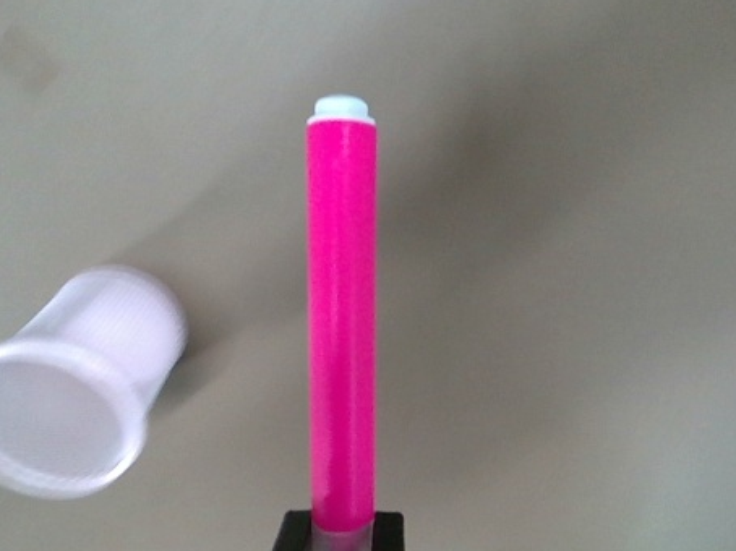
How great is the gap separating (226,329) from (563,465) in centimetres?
25.7

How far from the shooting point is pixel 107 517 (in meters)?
0.461

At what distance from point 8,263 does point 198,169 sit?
0.131 metres

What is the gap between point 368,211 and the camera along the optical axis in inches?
5.30

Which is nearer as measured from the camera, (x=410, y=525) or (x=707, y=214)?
(x=707, y=214)

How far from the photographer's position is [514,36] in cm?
32.0

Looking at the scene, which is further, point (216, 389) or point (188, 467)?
point (188, 467)

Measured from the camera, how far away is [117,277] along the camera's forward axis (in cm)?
37.3

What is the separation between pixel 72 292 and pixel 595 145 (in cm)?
30.5

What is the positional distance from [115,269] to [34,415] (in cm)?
9.4

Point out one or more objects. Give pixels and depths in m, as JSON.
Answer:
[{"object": "slim magenta-pink marker", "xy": [341, 321], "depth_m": 0.135}, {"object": "cup", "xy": [59, 389], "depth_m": 0.375}]

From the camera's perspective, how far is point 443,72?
32.7 cm

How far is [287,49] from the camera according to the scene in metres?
0.322

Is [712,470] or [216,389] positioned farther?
[712,470]

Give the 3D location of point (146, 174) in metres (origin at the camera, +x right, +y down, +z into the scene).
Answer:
(-0.121, -0.055, 0.349)

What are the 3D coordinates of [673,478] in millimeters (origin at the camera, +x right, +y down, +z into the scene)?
(226, 151, 450)

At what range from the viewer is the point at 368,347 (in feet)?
0.460

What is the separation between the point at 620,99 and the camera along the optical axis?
0.333 metres
